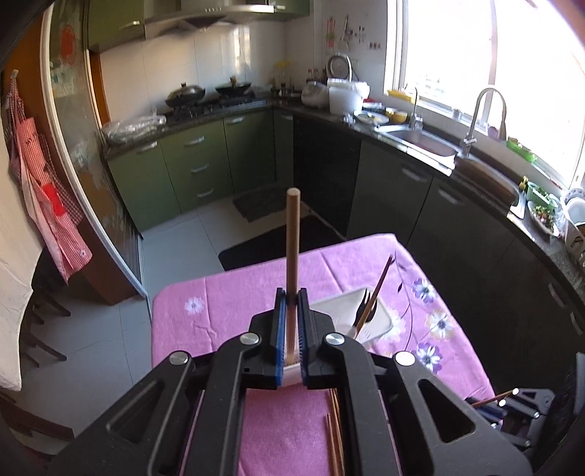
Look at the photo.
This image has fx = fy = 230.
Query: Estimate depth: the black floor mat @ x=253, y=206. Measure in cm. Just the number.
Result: 183.0
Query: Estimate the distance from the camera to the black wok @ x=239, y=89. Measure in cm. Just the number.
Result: 144.0
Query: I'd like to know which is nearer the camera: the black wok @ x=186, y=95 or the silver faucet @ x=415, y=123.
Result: silver faucet
